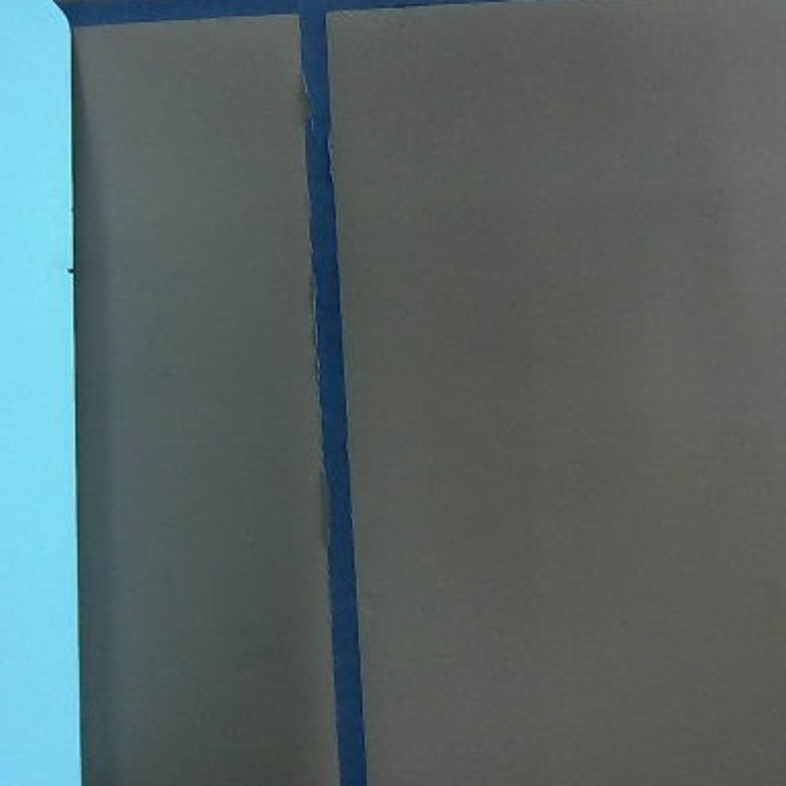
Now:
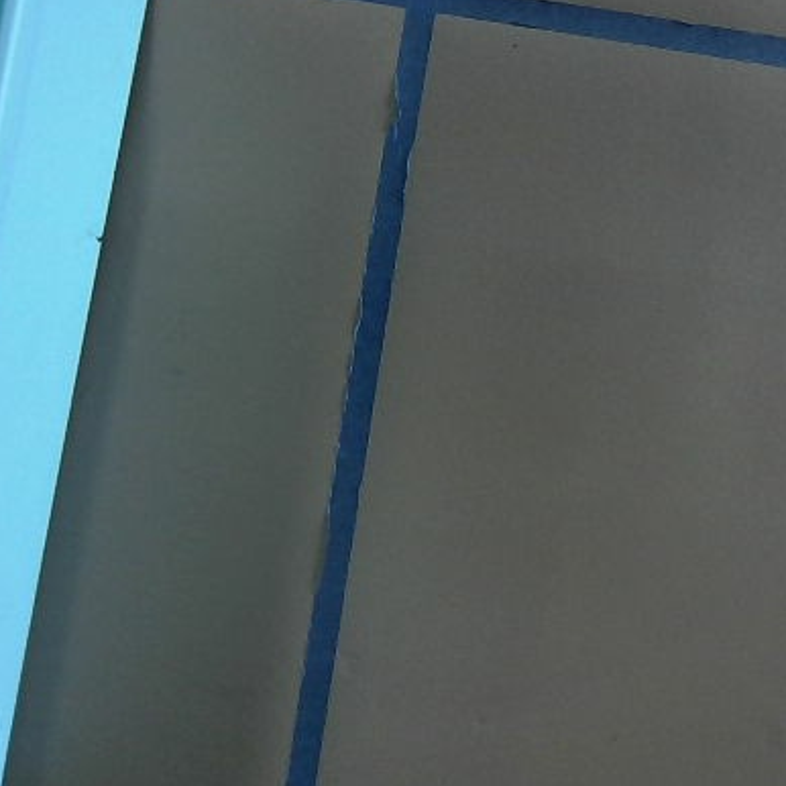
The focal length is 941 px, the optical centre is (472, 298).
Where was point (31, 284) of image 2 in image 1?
[12, 308]
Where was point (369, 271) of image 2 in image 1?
[315, 250]
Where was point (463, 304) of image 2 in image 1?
[404, 262]
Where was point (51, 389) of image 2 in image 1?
[53, 407]
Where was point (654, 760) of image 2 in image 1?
[663, 634]
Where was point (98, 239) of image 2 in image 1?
[69, 271]
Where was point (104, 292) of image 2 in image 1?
[85, 318]
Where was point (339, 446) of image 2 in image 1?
[320, 411]
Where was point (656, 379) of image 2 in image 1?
[590, 292]
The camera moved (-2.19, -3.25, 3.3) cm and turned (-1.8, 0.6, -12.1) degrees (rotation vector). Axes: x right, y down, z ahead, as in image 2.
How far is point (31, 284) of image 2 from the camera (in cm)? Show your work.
In image 1: (12, 308)
Lens distortion: small
With the camera's turn undone = (12, 308) rotated by (1.8, -0.6, 12.1) degrees = (10, 180)
Disparity in y = 180 - 284 = -104 px
Pixels from centre = 180 - 298 = -118 px
Depth = (focal length * move down - pixels from centre * move ahead) / disparity = (941 * (-3.25) - (-118) * 3.3) / (-104) = (-3058.25 - (-389.4)) / (-104) = -2668.85 / (-104) = 25.7 cm
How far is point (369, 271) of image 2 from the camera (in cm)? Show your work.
In image 1: (315, 250)
Lens distortion: small
With the camera's turn undone = (315, 250) rotated by (1.8, -0.6, 12.1) degrees = (321, 187)
Disparity in y = 187 - 271 = -84 px
Pixels from centre = 187 - 298 = -111 px
Depth = (focal length * move down - pixels from centre * move ahead) / disparity = (941 * (-3.25) - (-111) * 3.3) / (-84) = (-3058.25 - (-366.3)) / (-84) = -2691.95 / (-84) = 32.0 cm
